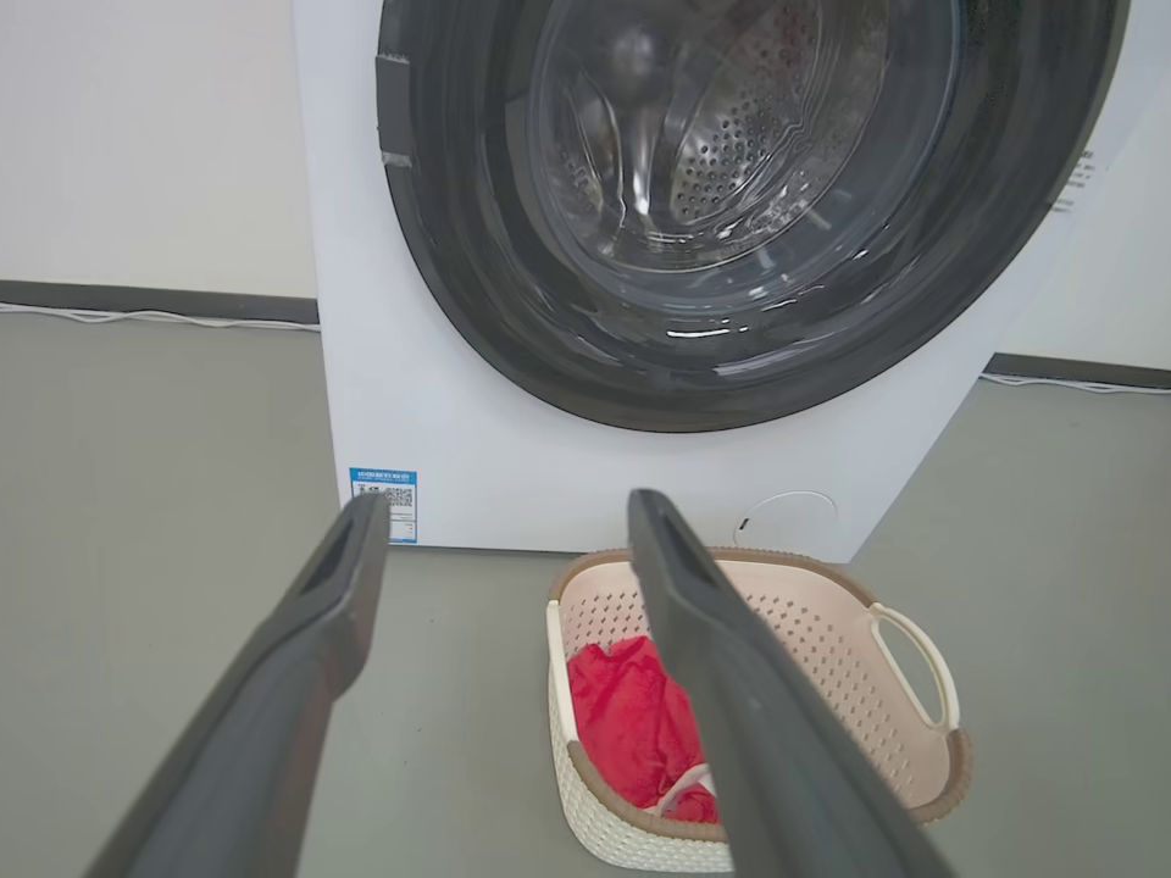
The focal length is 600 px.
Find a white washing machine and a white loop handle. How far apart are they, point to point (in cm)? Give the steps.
White washing machine: pixel (695, 211), depth ≈ 50.8 cm
White loop handle: pixel (880, 611), depth ≈ 52.4 cm
Gap across the image ≈ 38.5 cm
Depth gap = 52.4 - 50.8 = 1.6 cm
Distance = sqrt(gap across the image^2 + depth gap^2) = sqrt(38.5^2 + 1.6^2) = 38.5 cm
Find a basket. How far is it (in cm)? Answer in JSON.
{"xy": [820, 611], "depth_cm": 57.3}
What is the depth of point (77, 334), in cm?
103.0
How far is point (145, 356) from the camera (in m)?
0.99
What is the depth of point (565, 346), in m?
0.52
